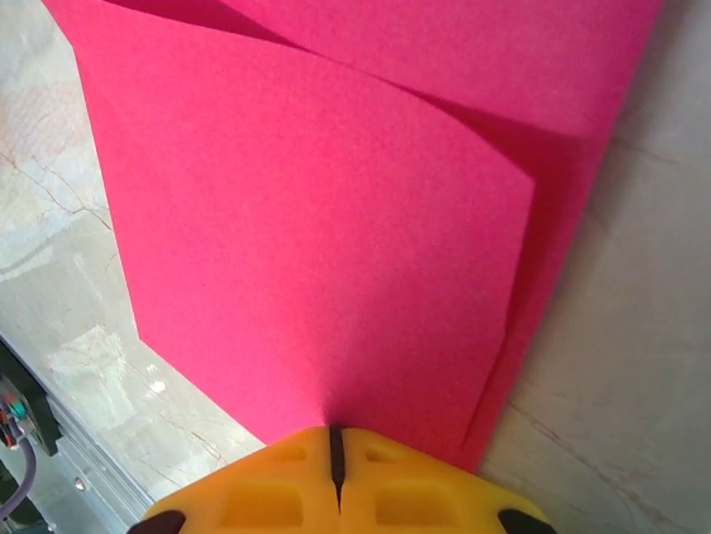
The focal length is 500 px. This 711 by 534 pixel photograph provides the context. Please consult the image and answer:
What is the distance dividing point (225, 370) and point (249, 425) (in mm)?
16

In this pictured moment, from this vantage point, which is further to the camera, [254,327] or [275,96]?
[254,327]

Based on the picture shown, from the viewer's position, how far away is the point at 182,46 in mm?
68

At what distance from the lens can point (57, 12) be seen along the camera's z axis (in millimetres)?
83

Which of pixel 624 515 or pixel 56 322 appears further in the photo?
pixel 56 322

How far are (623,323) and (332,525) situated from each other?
1.59 inches

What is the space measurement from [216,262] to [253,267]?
10 millimetres

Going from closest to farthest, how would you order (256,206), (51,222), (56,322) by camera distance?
(256,206)
(51,222)
(56,322)

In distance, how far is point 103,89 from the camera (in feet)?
0.28

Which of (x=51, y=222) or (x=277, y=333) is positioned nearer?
(x=277, y=333)

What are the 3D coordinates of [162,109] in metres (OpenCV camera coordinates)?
(-0.030, -0.025, 0.077)

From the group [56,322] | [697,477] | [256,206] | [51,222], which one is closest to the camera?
[697,477]

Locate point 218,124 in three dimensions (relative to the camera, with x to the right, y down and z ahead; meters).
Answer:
(-0.020, -0.020, 0.070)

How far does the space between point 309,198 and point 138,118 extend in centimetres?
3.8

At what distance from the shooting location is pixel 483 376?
62mm

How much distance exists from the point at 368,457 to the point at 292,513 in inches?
0.59

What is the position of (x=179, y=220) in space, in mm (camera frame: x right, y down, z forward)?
(-32, -8, 90)

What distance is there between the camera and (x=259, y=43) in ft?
0.20

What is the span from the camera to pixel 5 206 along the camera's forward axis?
166 mm

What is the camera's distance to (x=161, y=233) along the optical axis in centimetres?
9.7

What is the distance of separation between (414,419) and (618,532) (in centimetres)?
2.8

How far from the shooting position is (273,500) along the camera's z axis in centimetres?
7.1

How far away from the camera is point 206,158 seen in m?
0.08
